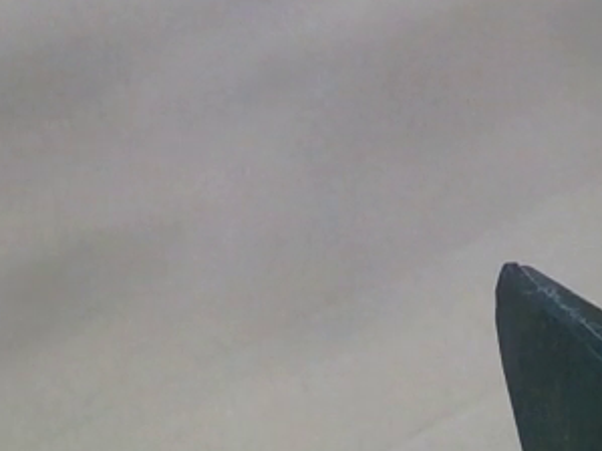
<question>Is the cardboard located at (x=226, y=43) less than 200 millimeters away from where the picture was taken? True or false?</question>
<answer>false</answer>
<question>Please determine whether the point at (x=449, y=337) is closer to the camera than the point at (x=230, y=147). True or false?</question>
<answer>false</answer>
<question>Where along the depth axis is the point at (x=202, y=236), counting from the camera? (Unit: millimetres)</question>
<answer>251</answer>
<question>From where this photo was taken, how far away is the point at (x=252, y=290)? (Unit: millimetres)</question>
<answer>261</answer>
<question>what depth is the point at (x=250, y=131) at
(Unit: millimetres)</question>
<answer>248</answer>
